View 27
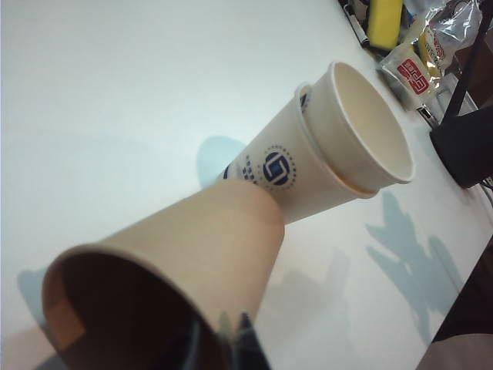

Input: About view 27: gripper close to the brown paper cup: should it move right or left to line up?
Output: left
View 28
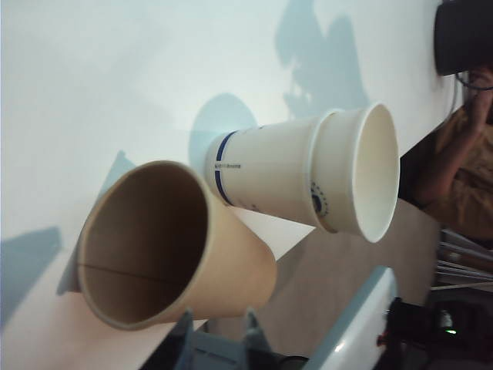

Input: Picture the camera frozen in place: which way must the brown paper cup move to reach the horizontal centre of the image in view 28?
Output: right
